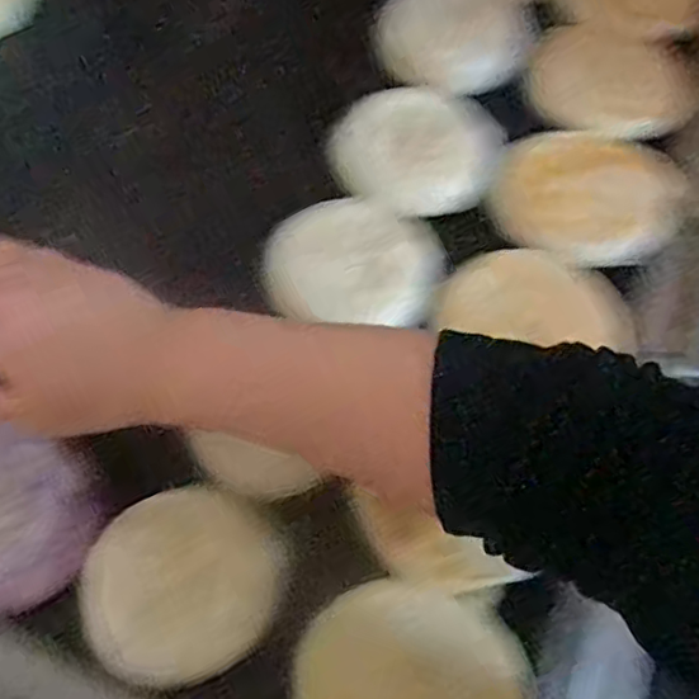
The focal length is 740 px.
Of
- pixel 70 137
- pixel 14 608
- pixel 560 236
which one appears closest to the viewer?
pixel 14 608

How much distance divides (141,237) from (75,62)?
0.506 feet

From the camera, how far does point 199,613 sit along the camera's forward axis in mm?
371

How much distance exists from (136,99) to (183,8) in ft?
0.273

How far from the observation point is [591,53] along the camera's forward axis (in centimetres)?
59.6

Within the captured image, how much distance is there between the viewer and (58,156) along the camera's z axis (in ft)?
1.829

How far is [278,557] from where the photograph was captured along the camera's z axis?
39.2cm

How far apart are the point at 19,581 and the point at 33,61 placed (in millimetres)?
403

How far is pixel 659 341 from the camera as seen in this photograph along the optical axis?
47.3 centimetres

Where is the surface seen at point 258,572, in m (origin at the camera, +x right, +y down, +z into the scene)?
(-0.049, 0.118, 0.387)

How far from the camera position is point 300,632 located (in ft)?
1.256

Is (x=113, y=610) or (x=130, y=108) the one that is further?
(x=130, y=108)

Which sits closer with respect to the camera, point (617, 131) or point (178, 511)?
point (178, 511)

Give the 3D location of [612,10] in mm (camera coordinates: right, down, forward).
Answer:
(210, -273, 623)

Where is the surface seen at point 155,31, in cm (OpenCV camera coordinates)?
(-15.6, -25.3, 58.6)

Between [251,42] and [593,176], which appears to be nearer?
[593,176]

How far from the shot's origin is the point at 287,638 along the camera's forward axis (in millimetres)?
379

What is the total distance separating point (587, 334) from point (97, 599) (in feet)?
1.043

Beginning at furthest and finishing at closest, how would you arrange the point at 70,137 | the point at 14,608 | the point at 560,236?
1. the point at 70,137
2. the point at 560,236
3. the point at 14,608

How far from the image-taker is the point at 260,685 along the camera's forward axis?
0.367m

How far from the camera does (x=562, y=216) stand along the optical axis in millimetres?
501

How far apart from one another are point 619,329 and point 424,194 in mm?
149

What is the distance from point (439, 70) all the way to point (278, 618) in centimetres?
40.8
